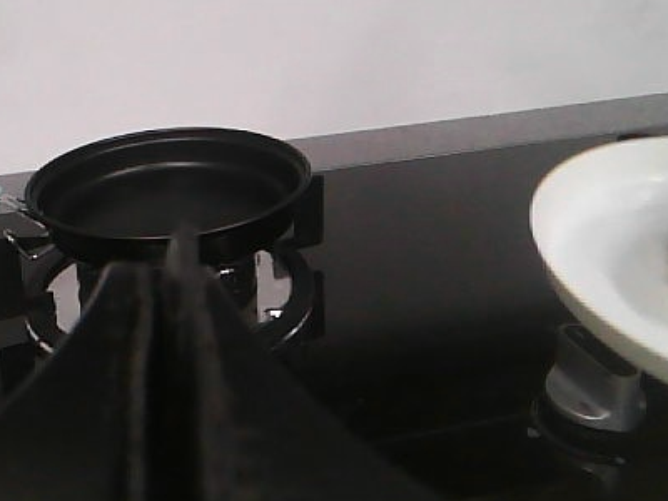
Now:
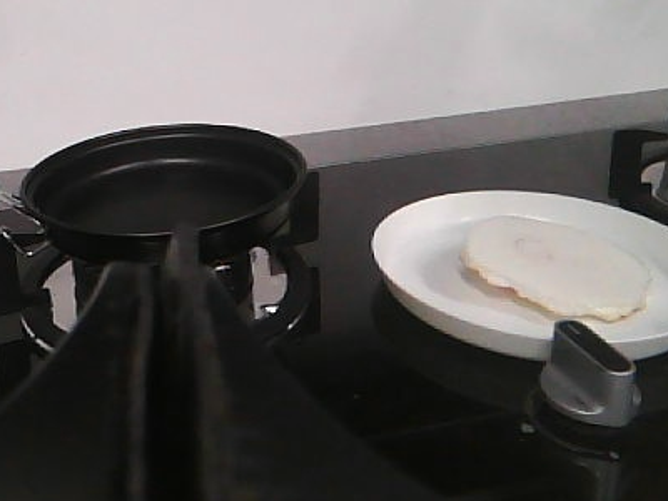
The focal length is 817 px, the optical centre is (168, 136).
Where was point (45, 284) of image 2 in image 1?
[50, 287]
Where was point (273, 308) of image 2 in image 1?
[277, 311]
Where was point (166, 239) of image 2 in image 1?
[167, 241]
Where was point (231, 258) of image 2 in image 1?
[235, 261]
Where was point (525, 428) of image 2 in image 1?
[530, 432]
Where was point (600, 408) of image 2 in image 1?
[605, 413]
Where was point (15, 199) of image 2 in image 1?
[20, 202]
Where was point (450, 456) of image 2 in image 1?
[455, 461]
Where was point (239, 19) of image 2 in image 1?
[242, 22]
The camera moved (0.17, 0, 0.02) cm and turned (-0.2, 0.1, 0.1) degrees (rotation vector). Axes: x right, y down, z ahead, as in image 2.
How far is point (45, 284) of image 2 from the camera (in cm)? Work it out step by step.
Match in image 1: (50, 287)
Lens distortion: small
Corrected for the turn = (50, 287) rotated by (0.2, -0.1, -0.1) degrees = (49, 284)
Disparity in x = 49 - 45 = 4 px, too small to triangulate
Depth by eye ≈ 51.0 cm
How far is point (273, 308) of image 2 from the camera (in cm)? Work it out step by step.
Match in image 1: (277, 311)
Lens distortion: small
Corrected for the turn = (277, 311) rotated by (0.2, -0.1, -0.1) degrees = (276, 308)
Disparity in x = 276 - 273 = 3 px, too small to triangulate
Depth by eye ≈ 47.2 cm
